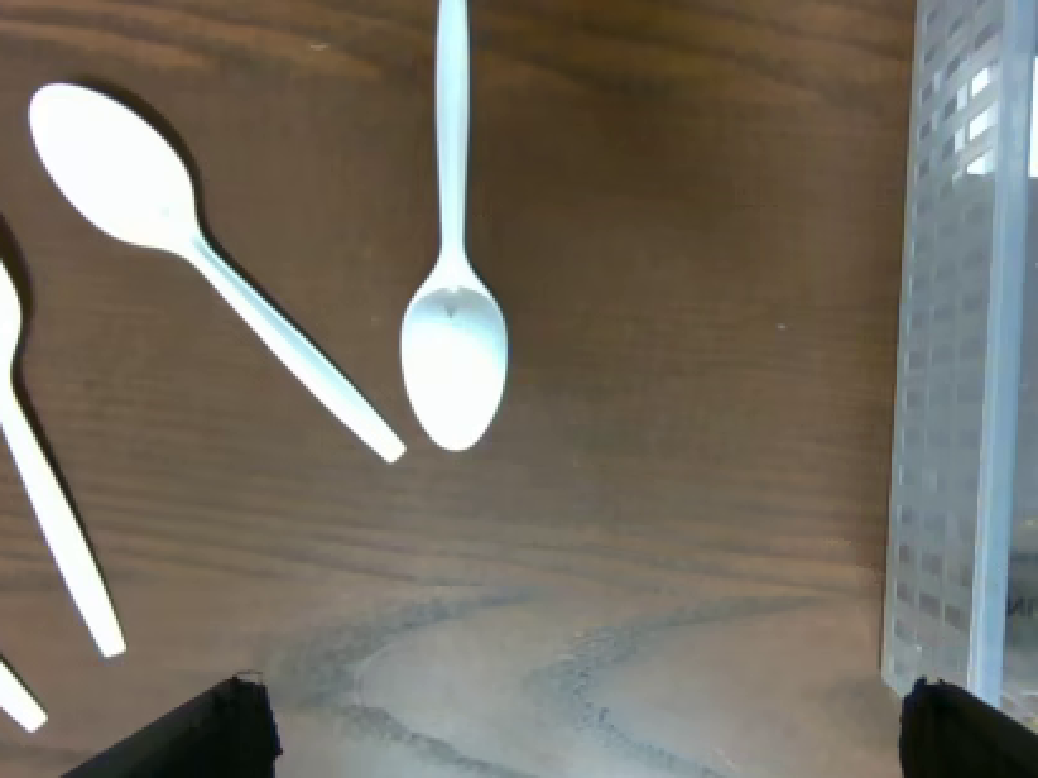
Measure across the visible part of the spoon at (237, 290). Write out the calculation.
Actual size ≈ 17.5 cm
Endpoints: (37, 90), (400, 453)
Size in pixels = √((400 - 37)² + (453 - 90)²) = 513 px
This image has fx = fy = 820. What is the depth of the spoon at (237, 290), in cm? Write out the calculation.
Distance = focal length · actual size / size in pixels = 820 · 17.5 / 513 = 28.0 cm
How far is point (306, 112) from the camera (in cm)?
29.0
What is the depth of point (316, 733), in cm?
29.3
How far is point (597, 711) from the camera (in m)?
0.30
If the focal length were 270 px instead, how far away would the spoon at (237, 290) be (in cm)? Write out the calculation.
Distance = focal length · actual size / size in pixels = 270 · 17.5 / 513 = 9.2 cm
